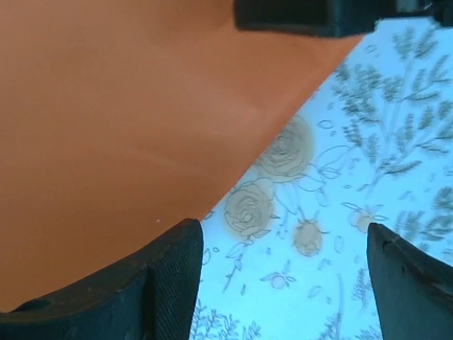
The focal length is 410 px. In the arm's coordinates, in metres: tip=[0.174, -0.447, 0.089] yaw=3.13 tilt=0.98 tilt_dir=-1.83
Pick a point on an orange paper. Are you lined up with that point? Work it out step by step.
Orange paper: at (114, 104)
Spot straight below the gripper: (234, 220)
Error right in the picture ≈ -0.063 m
Error up in the picture ≈ 0.059 m
Picture right, in the arm's axes = (cos(yaw), sin(yaw)) = (cos(3.13), sin(3.13)) = (-1.000, 0.012)
Picture up, in the arm's axes = (-sin(yaw), cos(yaw)) = (-0.012, -1.000)
Move = error right · picture right + error up · picture up = -0.063 · (-1.000, 0.012) + 0.059 · (-0.012, -1.000) = (0.062, -0.060) m
Target = tip + move = (0.174, -0.447) + (0.062, -0.060) = (0.236, -0.507) m
Length of the move = √(0.062² + (-0.060)²) = 0.086 m
Lined up (within 0.02 m)? 0.086 ≥ 0.02, so no
